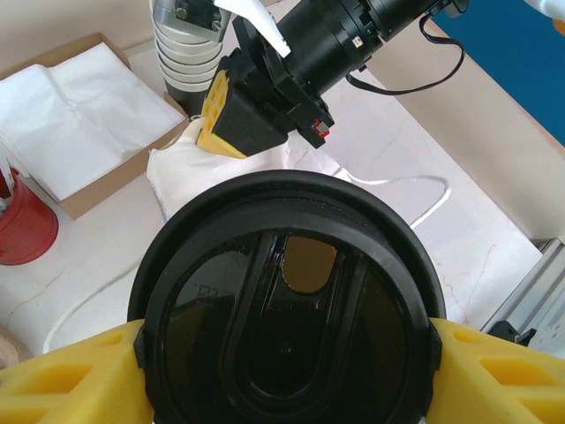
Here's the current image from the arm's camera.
Check whether the spot at (199, 371) lies at a greater depth than the spot at (418, 221).
Answer: No
Check whether the takeout coffee located at (287, 327) lies at a greater depth than the spot at (540, 58).
Answer: No
Check whether the spot at (40, 238) lies at a greater depth than the spot at (344, 352).
Answer: Yes
Check whether the spot at (142, 155) lies at a greater depth than the spot at (269, 49).
Answer: Yes
What is the Euclidean distance between the takeout coffee located at (287, 327) and the spot at (418, 221) in millimeters?
Answer: 539 mm
